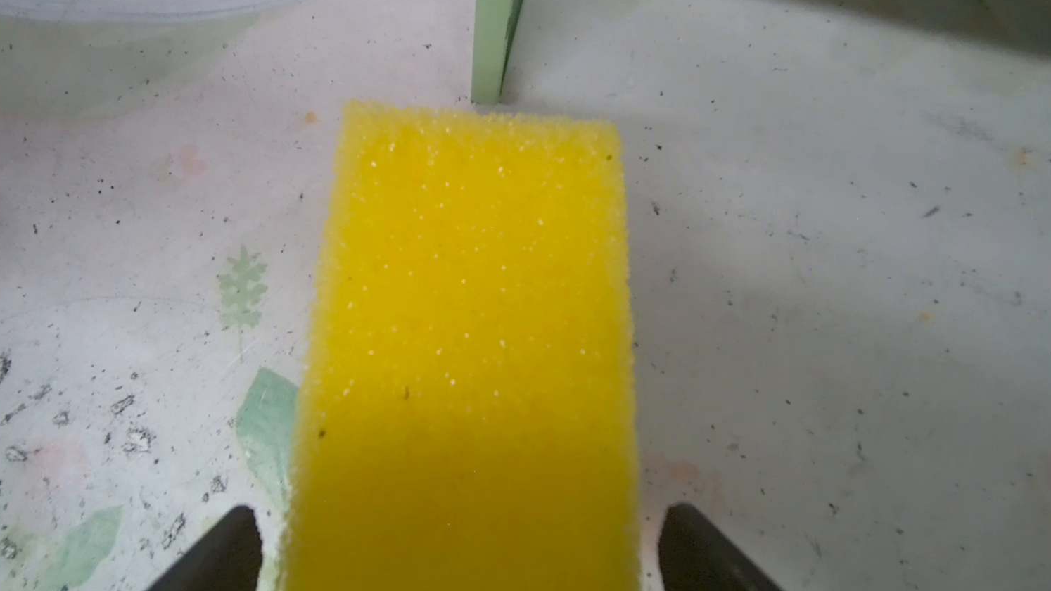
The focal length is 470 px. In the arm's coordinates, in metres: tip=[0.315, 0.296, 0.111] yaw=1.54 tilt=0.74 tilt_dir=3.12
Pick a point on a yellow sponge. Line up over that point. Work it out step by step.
Yellow sponge: pixel (462, 540)
Going straight down, the gripper lands at: (455, 533)
Error right in the picture ≈ 0.001 m
Error up in the picture ≈ 0.001 m
Picture right, in the arm's axes = (cos(yaw), sin(yaw)) = (cos(1.54), sin(1.54)) = (0.031, 1.000)
Picture up, in the arm's axes = (-sin(yaw), cos(yaw)) = (-1.000, 0.031)
Move = error right × picture right + error up × picture up = 0.001 × (0.031, 1.000) + 0.001 × (-1.000, 0.031) = (-0.001, 0.001) m
Goal = tip + move = (0.315, 0.296) + (-0.001, 0.001) = (0.314, 0.297) m
Length of the move = √((-0.001)² + 0.001²) = 0.001 m
Lined up already (within 0.02 m)? 0.001 < 0.02, so yes
